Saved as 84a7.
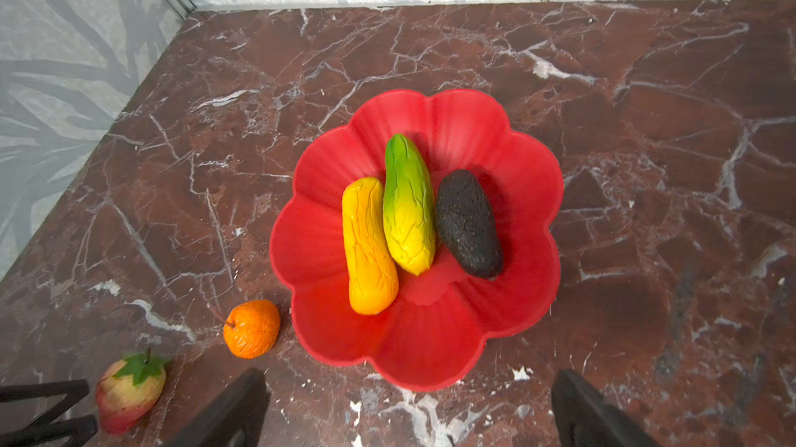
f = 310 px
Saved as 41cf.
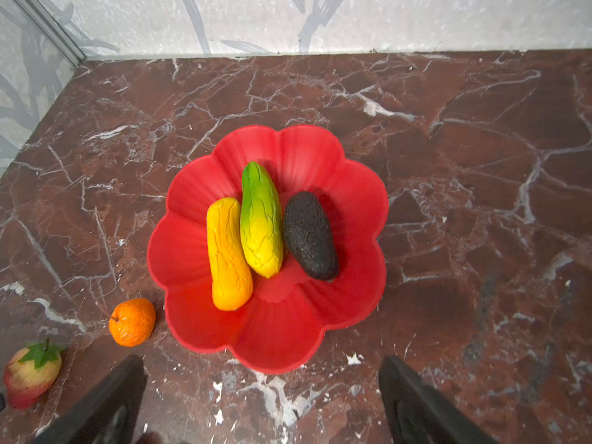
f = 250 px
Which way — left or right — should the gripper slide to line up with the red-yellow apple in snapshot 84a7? left
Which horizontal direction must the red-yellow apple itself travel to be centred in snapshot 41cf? right
